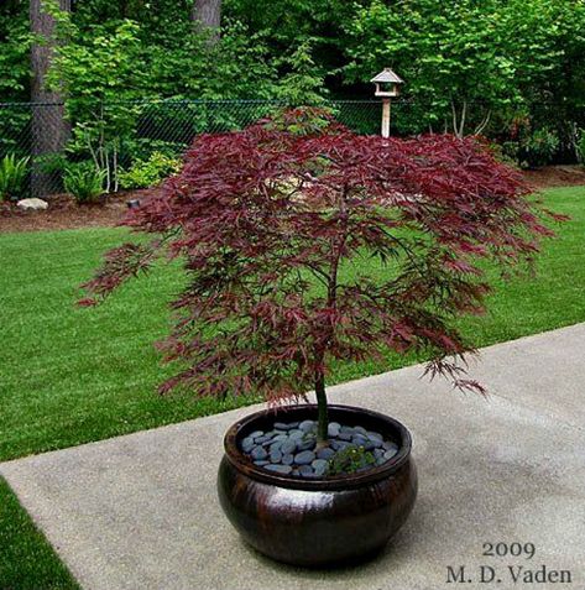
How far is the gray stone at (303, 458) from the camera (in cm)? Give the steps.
Endpoints: (294, 461), (315, 455)
Physical span ≈ 7.3 cm
Apparent span = √((315 - 294)² + (461 - 455)²) = 22 px
Focal length ≈ 770 px
Distance from the camera = focal length · physical span / apparent span = 770 · 7.3 / 22 = 255.5 cm
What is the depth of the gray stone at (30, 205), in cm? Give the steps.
Endpoints: (16, 204), (48, 204)
Physical span ≈ 37.4 cm
Apparent span = 48 - 16 = 32 px
Distance from the camera = focal length · physical span / apparent span = 770 · 37.4 / 32 = 899.9 cm
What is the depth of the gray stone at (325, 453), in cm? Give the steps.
Endpoints: (316, 452), (334, 452)
Physical span ≈ 6.1 cm
Apparent span = 334 - 316 = 18 px
Distance from the camera = focal length · physical span / apparent span = 770 · 6.1 / 18 = 260.9 cm
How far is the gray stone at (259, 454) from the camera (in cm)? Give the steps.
Endpoints: (250, 455), (268, 455)
Physical span ≈ 5.8 cm
Apparent span = 268 - 250 = 18 px
Distance from the camera = focal length · physical span / apparent span = 770 · 5.8 / 18 = 248.1 cm
